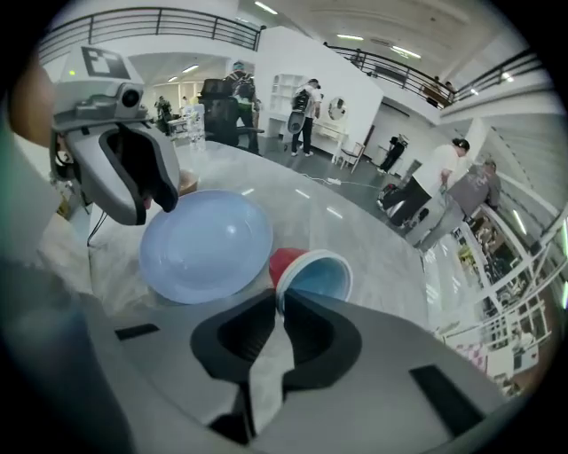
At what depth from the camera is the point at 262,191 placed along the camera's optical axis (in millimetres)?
394

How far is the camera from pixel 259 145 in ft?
9.621

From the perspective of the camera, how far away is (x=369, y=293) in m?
0.232

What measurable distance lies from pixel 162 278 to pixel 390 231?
61.9cm

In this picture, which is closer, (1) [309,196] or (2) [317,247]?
(2) [317,247]

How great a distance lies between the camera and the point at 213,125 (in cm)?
107.3

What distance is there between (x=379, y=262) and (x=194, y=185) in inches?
19.92

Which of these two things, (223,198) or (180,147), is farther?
(180,147)

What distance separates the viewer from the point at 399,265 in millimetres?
296

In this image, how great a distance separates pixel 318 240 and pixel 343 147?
3500 millimetres

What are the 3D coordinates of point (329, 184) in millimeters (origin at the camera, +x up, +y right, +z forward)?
(644, 809, 2177)

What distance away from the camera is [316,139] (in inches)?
126.46

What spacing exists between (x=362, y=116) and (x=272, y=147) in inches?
89.52

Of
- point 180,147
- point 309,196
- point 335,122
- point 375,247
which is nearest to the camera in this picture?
point 375,247

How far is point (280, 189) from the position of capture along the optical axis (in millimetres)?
417

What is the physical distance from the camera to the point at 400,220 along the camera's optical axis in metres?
1.757

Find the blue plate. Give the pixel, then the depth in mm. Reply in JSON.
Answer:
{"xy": [205, 245], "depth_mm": 241}

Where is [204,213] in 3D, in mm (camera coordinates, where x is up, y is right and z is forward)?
(22, -185, 292)
